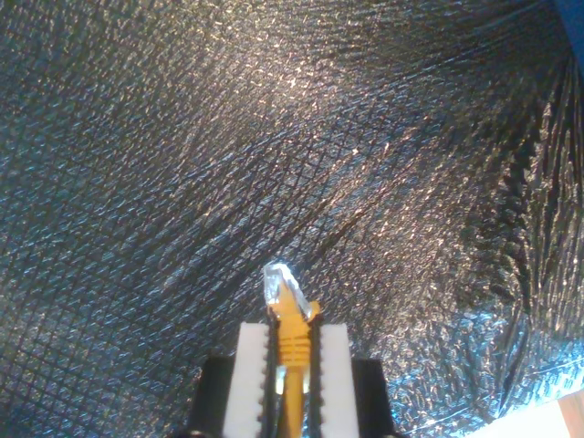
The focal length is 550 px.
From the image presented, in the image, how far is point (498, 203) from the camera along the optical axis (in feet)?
1.133

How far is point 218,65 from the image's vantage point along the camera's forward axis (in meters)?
0.357

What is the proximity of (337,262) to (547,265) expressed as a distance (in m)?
0.128

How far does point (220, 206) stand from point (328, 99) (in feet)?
0.320

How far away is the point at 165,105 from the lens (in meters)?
0.358

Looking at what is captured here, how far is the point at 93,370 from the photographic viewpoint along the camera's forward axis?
1.172ft

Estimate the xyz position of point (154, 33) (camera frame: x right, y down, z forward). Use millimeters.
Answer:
(-92, -117, 357)

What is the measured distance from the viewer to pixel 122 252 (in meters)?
0.358

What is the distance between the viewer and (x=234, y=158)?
35.7cm

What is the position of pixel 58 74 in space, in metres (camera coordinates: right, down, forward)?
(-0.154, -0.091, 0.359)

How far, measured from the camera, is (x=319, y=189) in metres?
0.354

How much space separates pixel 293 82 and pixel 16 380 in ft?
0.855

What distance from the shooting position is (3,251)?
1.194ft

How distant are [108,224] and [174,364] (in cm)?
10.0

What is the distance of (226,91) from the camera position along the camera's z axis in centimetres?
35.7

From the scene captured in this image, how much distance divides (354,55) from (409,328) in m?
0.175

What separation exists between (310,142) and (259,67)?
5.8 centimetres

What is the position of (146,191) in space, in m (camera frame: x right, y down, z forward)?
(-0.098, -0.017, 0.359)
